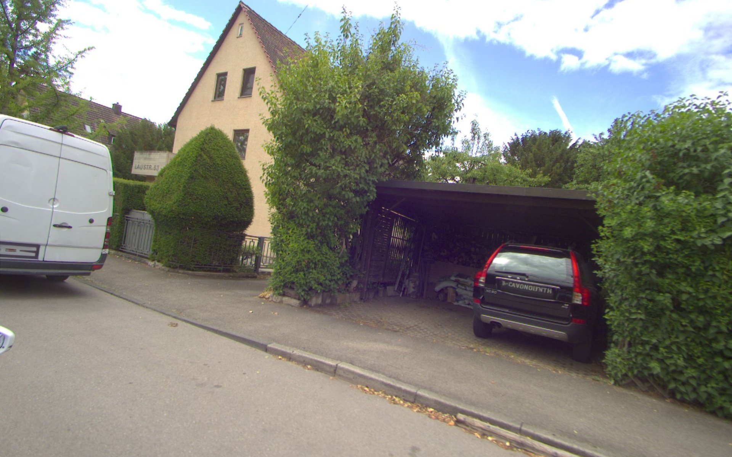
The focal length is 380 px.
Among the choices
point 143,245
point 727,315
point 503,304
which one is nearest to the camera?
point 727,315

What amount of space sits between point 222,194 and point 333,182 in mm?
3827

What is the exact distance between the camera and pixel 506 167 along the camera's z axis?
1161cm

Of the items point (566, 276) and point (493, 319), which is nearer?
point (493, 319)

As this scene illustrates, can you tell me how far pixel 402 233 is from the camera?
10397 millimetres

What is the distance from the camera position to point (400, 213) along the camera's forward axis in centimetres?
988

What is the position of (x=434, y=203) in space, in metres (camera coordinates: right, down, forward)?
(1.42, -0.72, 8.05)

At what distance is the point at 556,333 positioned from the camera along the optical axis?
549 centimetres

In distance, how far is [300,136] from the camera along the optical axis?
6952 millimetres

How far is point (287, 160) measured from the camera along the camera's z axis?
23.3ft

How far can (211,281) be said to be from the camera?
9.34m

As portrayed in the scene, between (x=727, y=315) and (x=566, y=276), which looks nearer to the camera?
(x=727, y=315)

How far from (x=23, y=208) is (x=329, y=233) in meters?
4.61

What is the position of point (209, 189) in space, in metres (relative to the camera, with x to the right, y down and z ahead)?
(-3.99, -1.21, 9.48)

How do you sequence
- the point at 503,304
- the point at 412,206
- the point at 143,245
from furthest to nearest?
the point at 143,245 → the point at 412,206 → the point at 503,304

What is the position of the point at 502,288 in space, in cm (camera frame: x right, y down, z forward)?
(208, 73, 580)

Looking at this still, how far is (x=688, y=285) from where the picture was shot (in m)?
4.11

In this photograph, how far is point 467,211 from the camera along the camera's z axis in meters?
8.46

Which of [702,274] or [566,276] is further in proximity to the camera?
[566,276]

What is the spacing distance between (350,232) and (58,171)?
5.00 m

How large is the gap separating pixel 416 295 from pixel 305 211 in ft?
16.6

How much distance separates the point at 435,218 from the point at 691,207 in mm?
7256

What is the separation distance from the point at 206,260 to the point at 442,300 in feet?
21.7
